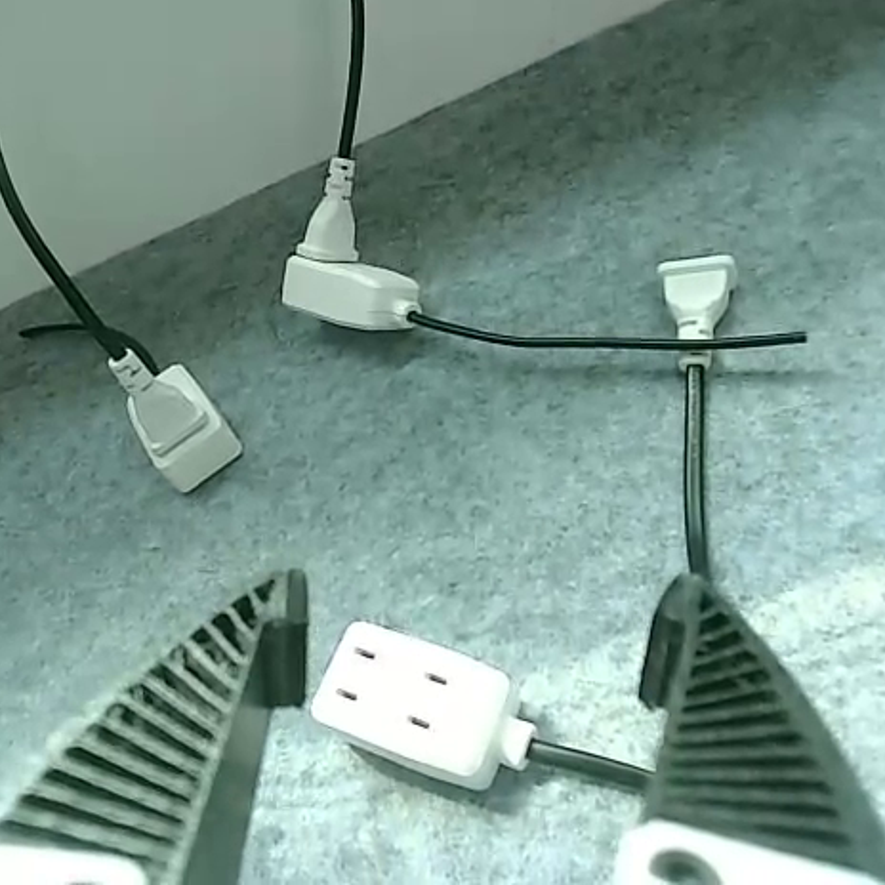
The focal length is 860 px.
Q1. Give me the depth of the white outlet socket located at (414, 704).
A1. It's 22 cm away.

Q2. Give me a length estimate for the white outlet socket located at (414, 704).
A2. Probably 5 cm.

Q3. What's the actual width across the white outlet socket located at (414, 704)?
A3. Looks like 3 cm.

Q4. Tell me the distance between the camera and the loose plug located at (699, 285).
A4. Approximately 27 cm.

